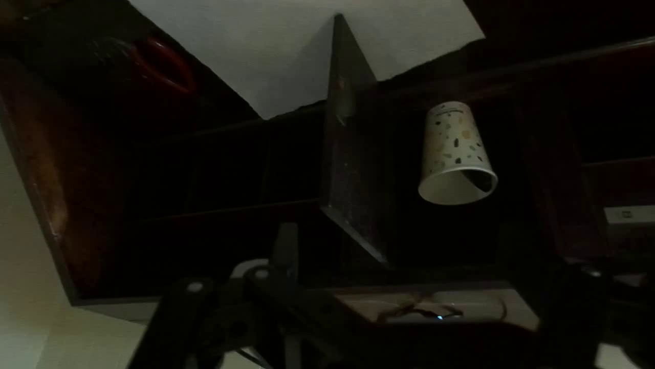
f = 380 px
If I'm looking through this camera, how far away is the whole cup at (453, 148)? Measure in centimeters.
43.0
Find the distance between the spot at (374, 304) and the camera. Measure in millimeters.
400
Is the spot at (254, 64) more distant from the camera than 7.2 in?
Yes
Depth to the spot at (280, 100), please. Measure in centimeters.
49.9
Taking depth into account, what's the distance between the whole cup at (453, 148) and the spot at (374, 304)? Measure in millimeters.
196
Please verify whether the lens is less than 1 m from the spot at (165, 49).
Yes
